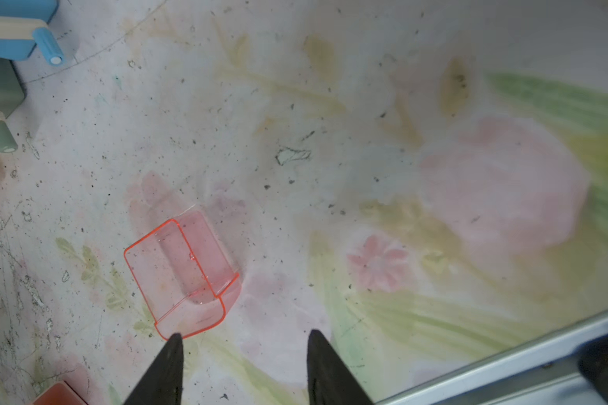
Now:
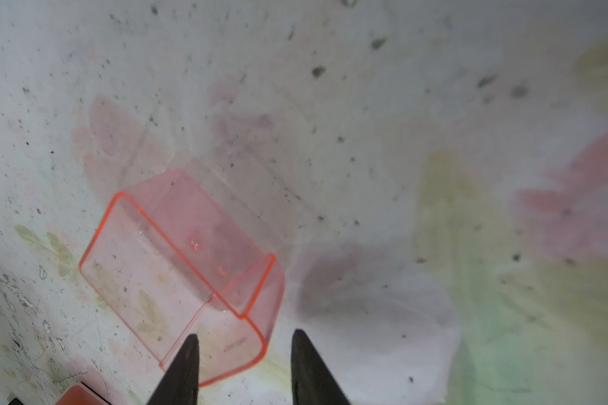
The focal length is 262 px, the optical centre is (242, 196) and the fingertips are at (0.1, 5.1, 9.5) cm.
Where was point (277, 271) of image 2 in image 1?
[237, 283]
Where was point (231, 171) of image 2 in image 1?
[220, 224]
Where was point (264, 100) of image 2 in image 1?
[241, 193]
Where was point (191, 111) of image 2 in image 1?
[204, 190]
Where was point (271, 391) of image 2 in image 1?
[226, 377]
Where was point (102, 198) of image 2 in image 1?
[135, 228]
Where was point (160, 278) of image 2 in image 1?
[162, 286]
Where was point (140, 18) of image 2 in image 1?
[186, 143]
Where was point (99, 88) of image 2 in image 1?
[153, 167]
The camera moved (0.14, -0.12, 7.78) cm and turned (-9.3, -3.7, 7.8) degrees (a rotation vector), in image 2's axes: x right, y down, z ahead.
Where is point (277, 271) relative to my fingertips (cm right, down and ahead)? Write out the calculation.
Match in image 1: (237, 283)
Lens distortion: small
Without the rotation = (237, 283) rotated by (9.3, 3.7, -7.8) degrees = (262, 237)
Parallax in y = 237 - 271 = -34 px
Pixels from centre = 237 - 196 = 41 px
Depth = (focal length * move down - pixels from centre * move ahead) / parallax = (262 * (-0.12) - 41 * 7.78) / (-34) = (-31.44 - 318.98) / (-34) = -350.42 / (-34) = 10.3 cm
Right of the camera: about 1.4 cm
Down from the camera: about 2.7 cm
From the fingertips = (right, down, depth) - fingertips = (1.4, 2.7, 10.3) - (0.1, 5.1, 9.5) = (1.3, -2.4, 0.8) cm
Is that point where the fingertips would close? no
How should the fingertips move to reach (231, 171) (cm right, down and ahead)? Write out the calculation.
Match in image 1: (220, 224)
Lens distortion: small, but non-square pixels can throw off triangulation
Estimated depth: about 9.1 cm
Right of the camera = (x - centre x) * depth / focal length = (231 - 242) * 9.1 / 262 = -0.4 cm
Down from the camera = (y - centre y) * depth / focal length = (171 - 196) * 9.1 / 262 = -0.9 cm
From the fingertips = (right, down, depth) - fingertips = (-0.4, -0.9, 9.1) - (0.1, 5.1, 9.5) = (-0.5, -6.0, -0.4) cm
Is that point where the fingertips would close? no
